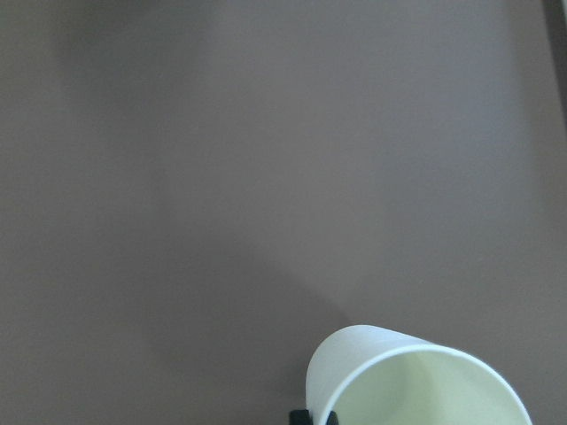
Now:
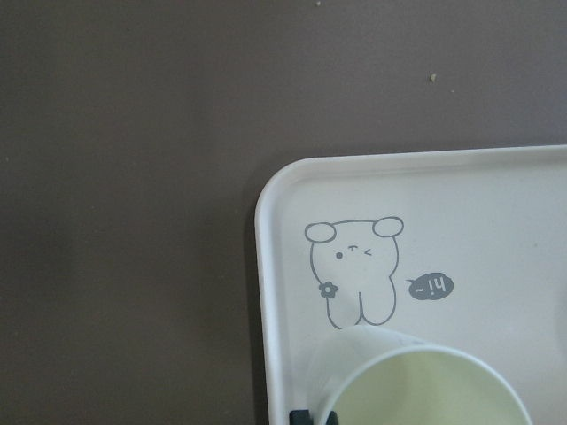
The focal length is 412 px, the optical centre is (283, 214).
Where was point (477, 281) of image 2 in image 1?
out of view
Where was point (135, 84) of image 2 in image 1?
out of view
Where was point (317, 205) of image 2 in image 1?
out of view
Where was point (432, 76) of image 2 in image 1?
out of view
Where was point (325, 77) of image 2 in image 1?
out of view
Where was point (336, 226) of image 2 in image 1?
out of view
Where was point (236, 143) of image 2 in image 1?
out of view
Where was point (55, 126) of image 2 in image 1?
out of view
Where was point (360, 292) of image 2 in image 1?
out of view
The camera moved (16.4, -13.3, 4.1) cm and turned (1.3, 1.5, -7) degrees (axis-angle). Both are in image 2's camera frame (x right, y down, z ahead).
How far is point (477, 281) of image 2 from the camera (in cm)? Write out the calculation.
Same point in image 1: out of view, so can't triangulate
Depth by eye ≈ 25.2 cm
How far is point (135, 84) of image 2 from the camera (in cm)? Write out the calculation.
Same point in image 1: out of view, so can't triangulate
Depth by eye ≈ 22.7 cm
